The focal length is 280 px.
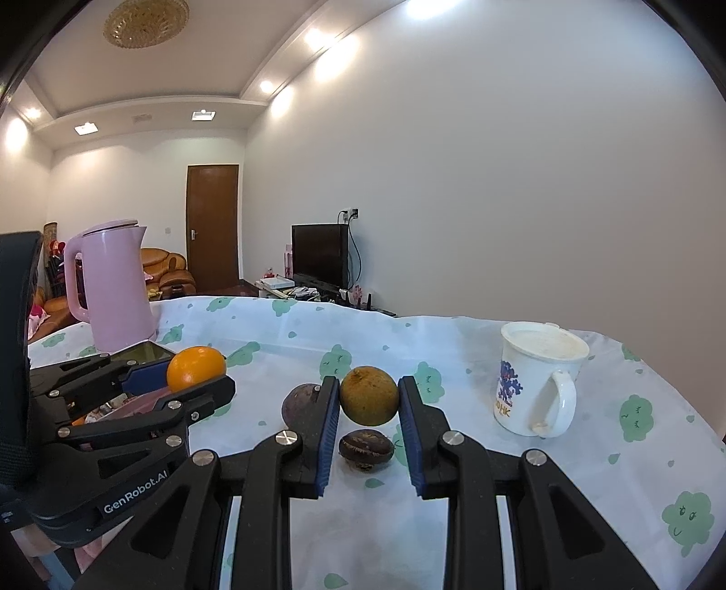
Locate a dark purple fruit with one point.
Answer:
[299, 404]

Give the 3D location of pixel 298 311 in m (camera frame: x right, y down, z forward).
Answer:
(-0.106, -0.003, 0.424)

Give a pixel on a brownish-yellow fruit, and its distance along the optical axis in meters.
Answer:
(369, 395), 0.107 meters

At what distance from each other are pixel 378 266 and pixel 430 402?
1.501 metres

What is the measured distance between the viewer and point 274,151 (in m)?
2.764

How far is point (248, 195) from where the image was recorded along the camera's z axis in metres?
3.561

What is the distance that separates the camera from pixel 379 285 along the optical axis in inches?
69.68

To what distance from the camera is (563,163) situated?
80.4cm

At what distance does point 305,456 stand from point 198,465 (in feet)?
0.105

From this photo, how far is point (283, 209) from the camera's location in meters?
2.687

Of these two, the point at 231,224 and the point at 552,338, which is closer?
the point at 552,338

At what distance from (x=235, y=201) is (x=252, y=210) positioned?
759mm

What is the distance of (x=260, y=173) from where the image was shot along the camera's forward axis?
3155 mm

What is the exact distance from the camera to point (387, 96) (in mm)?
1409

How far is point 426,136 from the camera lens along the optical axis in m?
1.287

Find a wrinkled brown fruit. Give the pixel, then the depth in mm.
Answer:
(365,449), 197 mm

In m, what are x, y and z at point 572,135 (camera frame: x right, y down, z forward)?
(0.843, -0.727, 0.725)

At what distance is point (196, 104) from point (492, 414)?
4294 mm

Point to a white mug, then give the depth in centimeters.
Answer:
(540,381), 20.8 centimeters

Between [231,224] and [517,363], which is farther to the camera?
[231,224]

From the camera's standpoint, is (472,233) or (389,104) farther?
(389,104)
